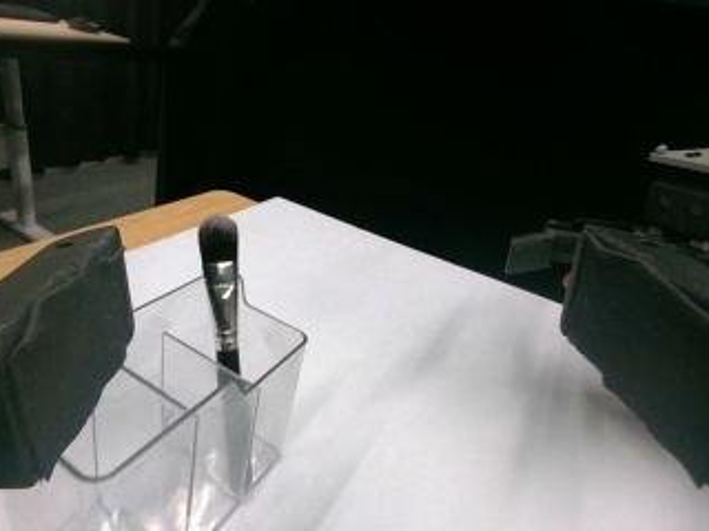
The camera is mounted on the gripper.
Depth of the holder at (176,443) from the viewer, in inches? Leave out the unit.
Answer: 6.3
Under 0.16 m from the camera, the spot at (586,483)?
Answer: No.
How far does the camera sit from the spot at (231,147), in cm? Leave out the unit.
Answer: 129.3
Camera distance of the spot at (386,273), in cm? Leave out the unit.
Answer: 51.9
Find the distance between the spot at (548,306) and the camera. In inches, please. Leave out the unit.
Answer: 20.6
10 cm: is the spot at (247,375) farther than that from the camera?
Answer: Yes.
